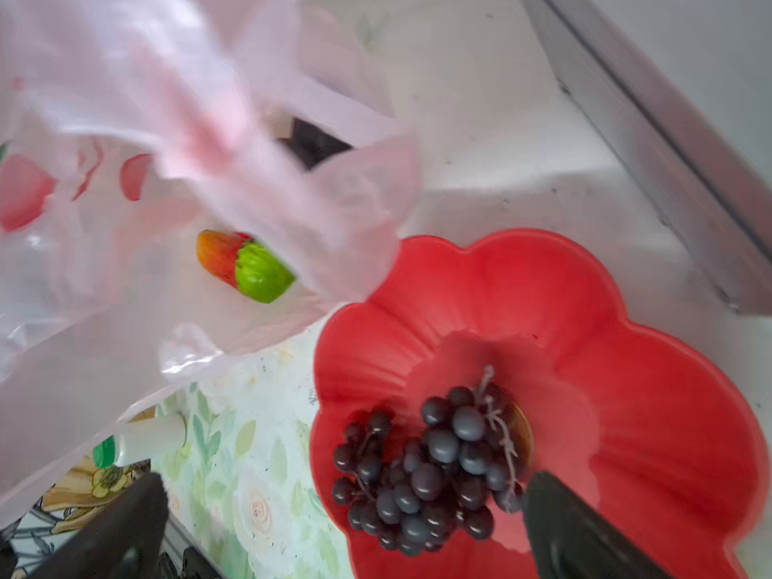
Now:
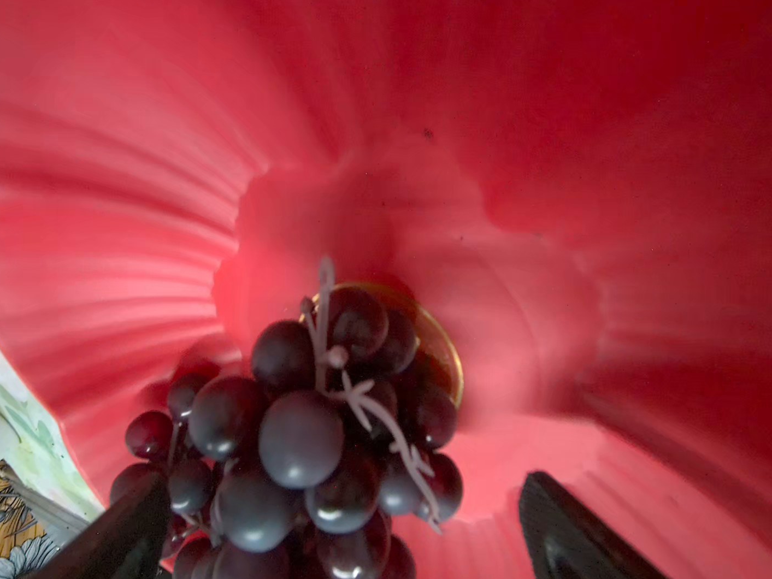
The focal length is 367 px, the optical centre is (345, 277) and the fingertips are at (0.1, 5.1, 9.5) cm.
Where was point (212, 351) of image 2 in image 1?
[392, 405]
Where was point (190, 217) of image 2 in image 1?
[419, 338]
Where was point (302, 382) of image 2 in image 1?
[471, 405]
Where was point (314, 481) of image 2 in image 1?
[473, 439]
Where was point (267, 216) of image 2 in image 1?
[456, 347]
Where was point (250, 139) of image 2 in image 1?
[462, 316]
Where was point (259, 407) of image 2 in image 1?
[451, 414]
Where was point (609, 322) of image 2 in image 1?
[605, 439]
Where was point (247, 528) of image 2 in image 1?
[440, 449]
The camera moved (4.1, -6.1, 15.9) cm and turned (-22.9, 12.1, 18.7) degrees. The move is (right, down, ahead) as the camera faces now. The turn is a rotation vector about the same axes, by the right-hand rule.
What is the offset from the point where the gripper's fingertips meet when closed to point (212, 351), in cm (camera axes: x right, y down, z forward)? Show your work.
Match in image 1: (392, 405)
Lens distortion: small
With the camera's turn undone = (392, 405) rotated by (22.9, -12.1, -18.7) degrees = (327, 247)
Shift in x = 327 - 212 = 115 px
Pixels from centre = 327 - 345 = -18 px
Depth = (focal length * move right - pixels from centre * move ahead) / shift = (367 * 4.1 - (-18) * 15.9) / 115 = (1504.7 - (-286.2)) / 115 = 1790.9 / 115 = 15.6 cm
Right of the camera: about -5.7 cm
Down from the camera: about 2.9 cm
From the fingertips = (right, down, depth) - fingertips = (-5.7, 2.9, 15.6) - (0.1, 5.1, 9.5) = (-5.8, -2.2, 6.1) cm
If I closed now, would that point be between the fingertips? no
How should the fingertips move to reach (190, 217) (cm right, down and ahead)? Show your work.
Match in image 1: (419, 338)
Lens distortion: small
With the camera's turn undone = (419, 338) rotated by (22.9, -12.1, -18.7) degrees = (333, 177)
Shift in x = 333 - 190 = 143 px
Pixels from centre = 333 - 345 = -12 px
Depth = (focal length * move right - pixels from centre * move ahead) / shift = (367 * 4.1 - (-12) * 15.9) / 143 = (1504.7 - (-190.8)) / 143 = 1695.5 / 143 = 11.9 cm
Right of the camera = (x - centre x) * depth / focal length = (190 - 345) * 11.9 / 367 = -5.0 cm
Down from the camera = (y - centre y) * depth / focal length = (217 - 277) * 11.9 / 367 = -1.9 cm
From the fingertips = (right, down, depth) - fingertips = (-5.0, -1.9, 11.9) - (0.1, 5.1, 9.5) = (-5.1, -7.0, 2.4) cm
If I closed now, would that point be between the fingertips? no
